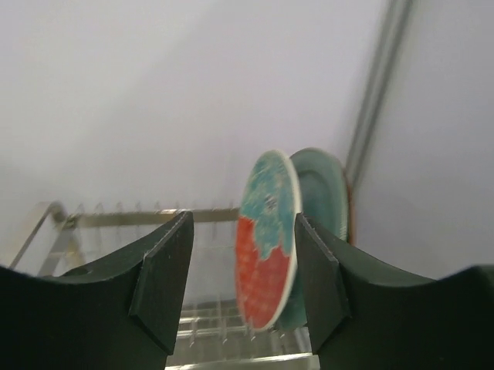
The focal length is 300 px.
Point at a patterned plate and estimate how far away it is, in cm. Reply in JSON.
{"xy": [265, 247], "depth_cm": 38.8}
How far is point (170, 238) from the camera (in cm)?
10.8
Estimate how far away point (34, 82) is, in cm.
41.6
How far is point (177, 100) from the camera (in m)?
0.468
